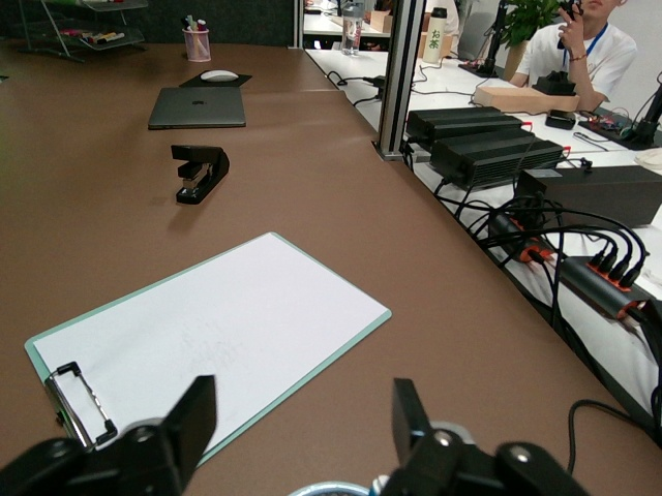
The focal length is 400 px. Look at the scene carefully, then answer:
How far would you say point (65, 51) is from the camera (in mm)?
1397

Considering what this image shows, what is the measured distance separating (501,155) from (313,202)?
14.59 inches

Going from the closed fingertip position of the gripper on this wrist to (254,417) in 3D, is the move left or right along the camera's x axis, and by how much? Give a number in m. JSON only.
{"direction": "left", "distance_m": 0.056}

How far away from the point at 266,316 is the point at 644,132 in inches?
43.18

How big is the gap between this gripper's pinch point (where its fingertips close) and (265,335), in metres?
0.259

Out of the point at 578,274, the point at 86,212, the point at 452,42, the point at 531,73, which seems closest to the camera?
the point at 578,274

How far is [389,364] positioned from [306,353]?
8.3 cm

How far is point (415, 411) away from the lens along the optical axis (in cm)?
12.6

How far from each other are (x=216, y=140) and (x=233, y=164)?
0.130 metres

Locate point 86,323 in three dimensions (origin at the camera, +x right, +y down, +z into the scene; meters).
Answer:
(-0.255, 0.077, 0.410)

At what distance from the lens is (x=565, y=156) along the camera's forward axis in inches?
33.69

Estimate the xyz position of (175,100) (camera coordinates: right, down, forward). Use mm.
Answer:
(-406, -383, 1020)

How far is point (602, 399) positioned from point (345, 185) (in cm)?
48.1

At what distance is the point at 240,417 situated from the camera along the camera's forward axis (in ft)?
1.111

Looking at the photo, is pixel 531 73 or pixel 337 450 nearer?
pixel 337 450

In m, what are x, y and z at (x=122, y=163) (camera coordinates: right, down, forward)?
(-0.385, -0.157, 0.725)

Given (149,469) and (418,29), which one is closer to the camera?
(149,469)

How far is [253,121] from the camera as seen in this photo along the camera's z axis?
0.956 m

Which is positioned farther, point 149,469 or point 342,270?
point 342,270

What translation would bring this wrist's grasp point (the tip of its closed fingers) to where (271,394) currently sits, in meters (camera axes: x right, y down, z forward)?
(-0.045, 0.070, 0.196)

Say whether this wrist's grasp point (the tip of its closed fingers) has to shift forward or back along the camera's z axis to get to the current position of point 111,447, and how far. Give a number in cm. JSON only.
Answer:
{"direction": "back", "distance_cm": 5.5}

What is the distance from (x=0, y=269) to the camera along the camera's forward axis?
0.472 m

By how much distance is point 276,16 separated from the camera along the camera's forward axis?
1.731 m

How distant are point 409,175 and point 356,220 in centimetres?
20.9

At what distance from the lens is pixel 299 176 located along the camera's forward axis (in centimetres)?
72.9

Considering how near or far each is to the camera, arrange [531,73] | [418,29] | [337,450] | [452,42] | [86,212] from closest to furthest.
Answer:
[337,450]
[86,212]
[418,29]
[531,73]
[452,42]

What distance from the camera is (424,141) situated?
883mm
